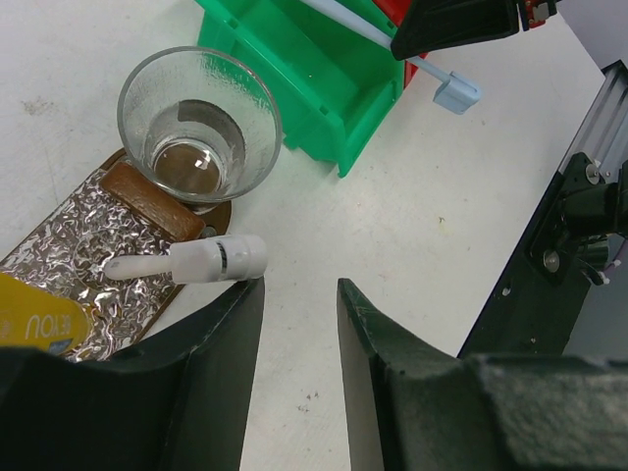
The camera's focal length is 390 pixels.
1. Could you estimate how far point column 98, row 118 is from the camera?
304 mm
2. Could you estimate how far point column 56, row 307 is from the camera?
171 mm
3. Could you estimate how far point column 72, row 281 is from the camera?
202 mm
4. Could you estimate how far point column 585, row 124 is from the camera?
568 mm
